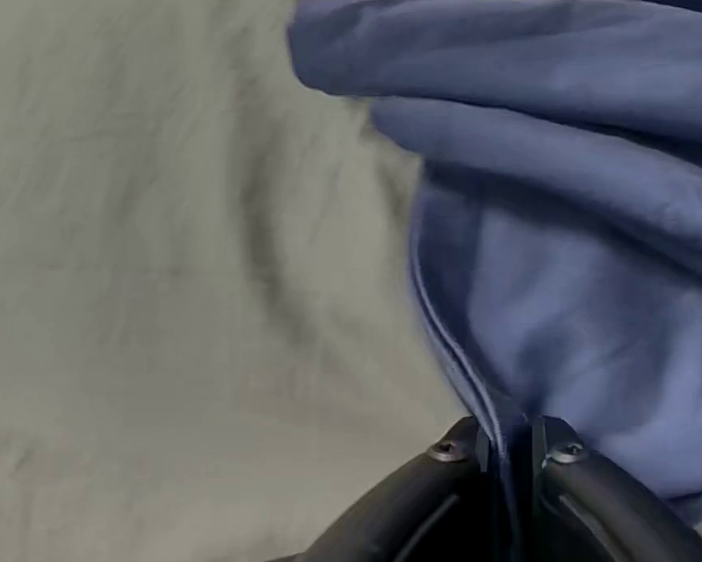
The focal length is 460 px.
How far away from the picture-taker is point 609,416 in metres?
0.100

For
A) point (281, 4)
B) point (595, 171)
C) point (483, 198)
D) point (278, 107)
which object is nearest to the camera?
point (595, 171)

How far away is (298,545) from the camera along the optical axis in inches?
4.32

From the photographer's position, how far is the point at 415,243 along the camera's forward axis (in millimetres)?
135

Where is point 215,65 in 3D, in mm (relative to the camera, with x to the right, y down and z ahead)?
(-69, -96, 199)

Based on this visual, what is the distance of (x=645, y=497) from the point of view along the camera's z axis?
2.46 inches

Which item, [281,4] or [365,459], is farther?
[281,4]

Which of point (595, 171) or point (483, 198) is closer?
point (595, 171)

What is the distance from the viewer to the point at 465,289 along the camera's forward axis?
126 mm

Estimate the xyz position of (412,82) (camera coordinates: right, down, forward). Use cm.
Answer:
(1.8, -6.5, 14.2)

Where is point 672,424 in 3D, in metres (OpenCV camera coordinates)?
(0.078, 0.040, 0.094)

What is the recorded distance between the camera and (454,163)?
137 millimetres

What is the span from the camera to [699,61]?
10.0cm

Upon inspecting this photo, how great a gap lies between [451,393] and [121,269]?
0.121 metres

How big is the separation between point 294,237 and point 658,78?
12.4 centimetres

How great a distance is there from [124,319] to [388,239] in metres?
0.094

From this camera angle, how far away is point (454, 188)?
13.8 centimetres

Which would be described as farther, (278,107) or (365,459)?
(278,107)

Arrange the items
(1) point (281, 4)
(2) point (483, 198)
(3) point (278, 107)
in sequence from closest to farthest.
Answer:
(2) point (483, 198)
(3) point (278, 107)
(1) point (281, 4)

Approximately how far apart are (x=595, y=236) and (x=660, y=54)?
6.3 cm

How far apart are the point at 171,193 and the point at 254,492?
0.107 meters

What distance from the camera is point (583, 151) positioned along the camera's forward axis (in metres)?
0.112

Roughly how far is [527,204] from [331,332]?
0.227 feet
